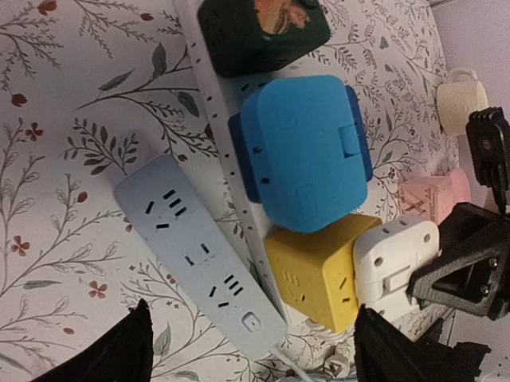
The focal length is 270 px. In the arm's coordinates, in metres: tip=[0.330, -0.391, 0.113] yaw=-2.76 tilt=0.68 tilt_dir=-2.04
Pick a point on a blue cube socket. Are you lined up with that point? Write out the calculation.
Blue cube socket: at (298, 150)
Where the gripper would land if lowered vertically: (188, 268)
Error right in the picture ≈ 0.031 m
Error up in the picture ≈ 0.067 m
Picture right, in the arm's axes = (cos(yaw), sin(yaw)) = (cos(-2.76), sin(-2.76)) = (-0.928, -0.372)
Picture up, in the arm's axes = (-sin(yaw), cos(yaw)) = (0.372, -0.928)
Move = error right × picture right + error up × picture up = 0.031 × (-0.928, -0.372) + 0.067 × (0.372, -0.928) = (-0.004, -0.074) m
New position = tip + move = (0.330, -0.391) + (-0.004, -0.074) = (0.326, -0.465) m
Distance to move = √((-0.004)² + (-0.074)²) = 0.074 m
Lined up (within 0.02 m)? 0.074 ≥ 0.02, so no
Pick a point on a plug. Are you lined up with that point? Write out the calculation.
Plug: at (158, 199)
Where the gripper would land if lowered vertically: (188, 268)
Error right in the picture ≈ -0.017 m
Error up in the picture ≈ 0.044 m
Picture right, in the arm's axes = (cos(yaw), sin(yaw)) = (cos(-2.76), sin(-2.76)) = (-0.928, -0.372)
Picture up, in the arm's axes = (-sin(yaw), cos(yaw)) = (0.372, -0.928)
Move = error right × picture right + error up × picture up = -0.017 × (-0.928, -0.372) + 0.044 × (0.372, -0.928) = (0.032, -0.035) m
New position = tip + move = (0.330, -0.391) + (0.032, -0.035) = (0.362, -0.426) m
Distance to move = √(0.032² + (-0.035)²) = 0.047 m
Lined up (within 0.02 m)? 0.047 ≥ 0.02, so no
